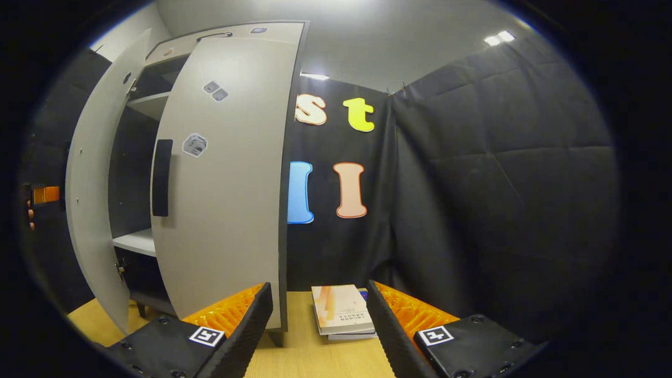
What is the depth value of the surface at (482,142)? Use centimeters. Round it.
62 cm
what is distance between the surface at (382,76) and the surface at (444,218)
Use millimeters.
1205 mm
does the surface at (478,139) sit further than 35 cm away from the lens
yes
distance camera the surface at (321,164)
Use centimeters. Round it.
95 cm
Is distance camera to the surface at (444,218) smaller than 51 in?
yes
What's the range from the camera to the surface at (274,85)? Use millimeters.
343 mm
